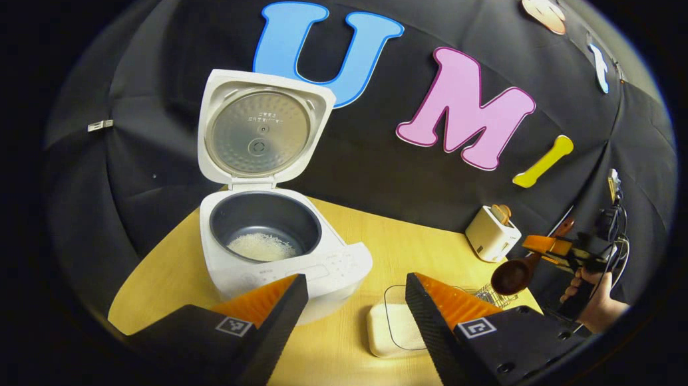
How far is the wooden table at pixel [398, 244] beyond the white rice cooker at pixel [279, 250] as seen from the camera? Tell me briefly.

Something like 201 mm.

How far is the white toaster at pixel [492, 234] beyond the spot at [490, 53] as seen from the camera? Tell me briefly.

Something like 296 mm.

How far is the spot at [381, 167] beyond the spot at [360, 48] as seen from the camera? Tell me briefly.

Something like 222 mm.

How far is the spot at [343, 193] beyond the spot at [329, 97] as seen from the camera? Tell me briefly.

Something like 315 mm.

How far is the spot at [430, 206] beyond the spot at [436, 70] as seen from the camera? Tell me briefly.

Something like 302 mm.

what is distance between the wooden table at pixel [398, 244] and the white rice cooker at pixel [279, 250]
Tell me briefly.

roughly 372 mm

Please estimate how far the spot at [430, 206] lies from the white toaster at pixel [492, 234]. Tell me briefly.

About 262 mm, straight-line.

